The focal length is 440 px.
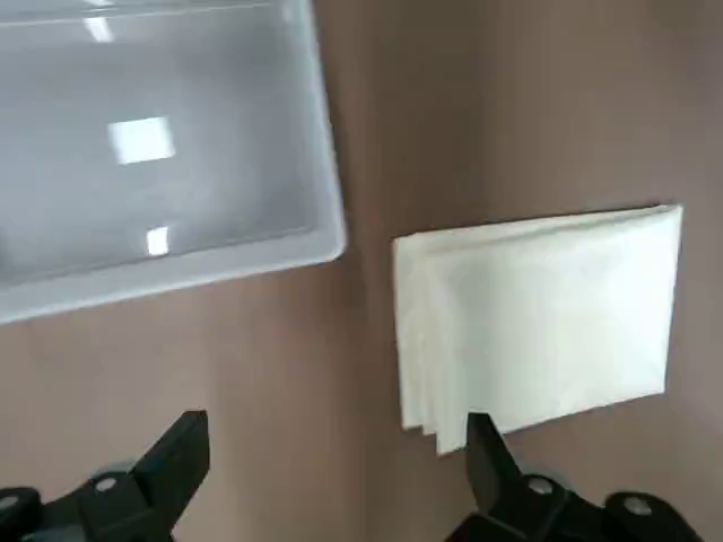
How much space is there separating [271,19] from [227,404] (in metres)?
0.384

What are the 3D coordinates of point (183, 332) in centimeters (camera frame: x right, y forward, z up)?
(-18.2, 44.2, -5.6)

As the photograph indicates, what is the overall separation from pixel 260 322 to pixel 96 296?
0.158m

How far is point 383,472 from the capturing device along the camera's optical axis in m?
0.527

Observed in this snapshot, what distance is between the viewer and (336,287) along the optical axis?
1.530 ft

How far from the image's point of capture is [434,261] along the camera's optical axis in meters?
0.471

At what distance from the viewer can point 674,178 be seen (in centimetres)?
52.9

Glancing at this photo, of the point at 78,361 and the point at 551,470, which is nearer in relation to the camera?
the point at 78,361

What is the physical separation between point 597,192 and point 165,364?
0.515 m

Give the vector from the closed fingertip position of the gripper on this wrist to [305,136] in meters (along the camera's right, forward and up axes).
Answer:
(-0.044, 0.239, 0.178)

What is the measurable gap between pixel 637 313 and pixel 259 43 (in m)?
0.527

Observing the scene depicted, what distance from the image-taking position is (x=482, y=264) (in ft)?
1.580

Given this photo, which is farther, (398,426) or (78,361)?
(398,426)

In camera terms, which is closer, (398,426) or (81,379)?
(81,379)

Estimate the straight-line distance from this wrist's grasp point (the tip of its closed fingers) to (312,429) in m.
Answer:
0.363

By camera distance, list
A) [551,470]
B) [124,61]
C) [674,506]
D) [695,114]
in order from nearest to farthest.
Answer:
[124,61]
[695,114]
[551,470]
[674,506]

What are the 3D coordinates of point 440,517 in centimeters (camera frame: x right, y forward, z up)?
(9.9, 56.1, -31.0)

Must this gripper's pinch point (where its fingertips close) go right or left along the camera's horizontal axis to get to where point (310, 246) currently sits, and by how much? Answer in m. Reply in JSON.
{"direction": "left", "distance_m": 0.039}

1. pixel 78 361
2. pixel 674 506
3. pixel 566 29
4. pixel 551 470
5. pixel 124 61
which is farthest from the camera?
pixel 674 506

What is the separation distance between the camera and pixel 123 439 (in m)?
0.451

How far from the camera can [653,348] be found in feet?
1.826

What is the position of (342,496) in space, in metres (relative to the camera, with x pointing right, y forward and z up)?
(-0.025, 0.522, -0.262)

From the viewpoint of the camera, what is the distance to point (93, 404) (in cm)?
43.7

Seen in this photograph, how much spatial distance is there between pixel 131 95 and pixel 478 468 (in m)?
0.418

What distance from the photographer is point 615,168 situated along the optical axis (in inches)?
20.04

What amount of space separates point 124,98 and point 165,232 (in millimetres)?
123

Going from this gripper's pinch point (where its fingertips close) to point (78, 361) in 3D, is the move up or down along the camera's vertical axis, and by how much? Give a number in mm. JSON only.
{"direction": "down", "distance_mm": 32}
